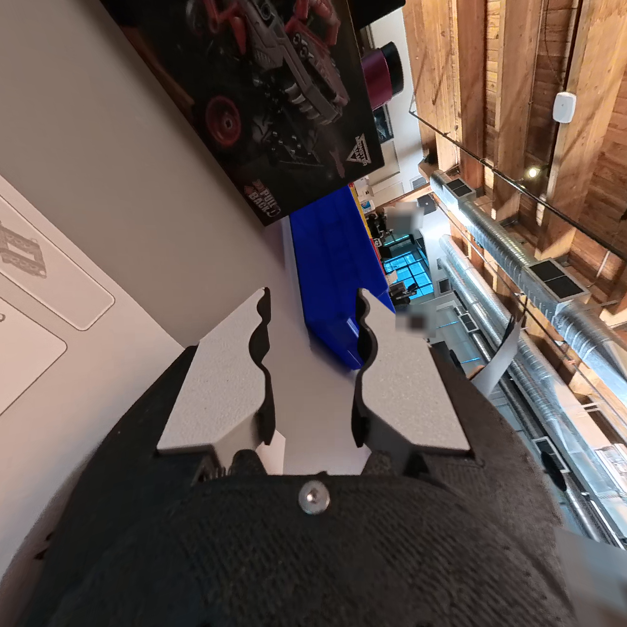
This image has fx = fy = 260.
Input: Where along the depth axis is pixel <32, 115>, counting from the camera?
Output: approx. 3.9 inches
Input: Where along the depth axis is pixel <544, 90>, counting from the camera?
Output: approx. 129.9 inches
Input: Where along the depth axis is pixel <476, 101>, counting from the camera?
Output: approx. 177.3 inches
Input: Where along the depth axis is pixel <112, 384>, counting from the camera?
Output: approx. 3.6 inches
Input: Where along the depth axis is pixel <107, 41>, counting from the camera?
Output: approx. 6.1 inches
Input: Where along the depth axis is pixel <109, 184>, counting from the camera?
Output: approx. 4.7 inches
